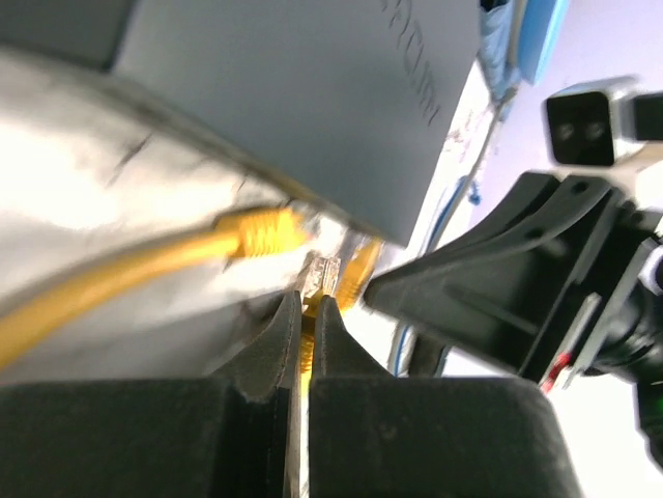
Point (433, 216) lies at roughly 35.8 centimeters from the camera.
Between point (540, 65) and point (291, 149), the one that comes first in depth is point (291, 149).
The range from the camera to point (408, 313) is 17.7 centimeters.
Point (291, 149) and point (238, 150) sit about 1.2 centimeters from each other.
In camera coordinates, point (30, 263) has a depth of 6.3 centimeters.
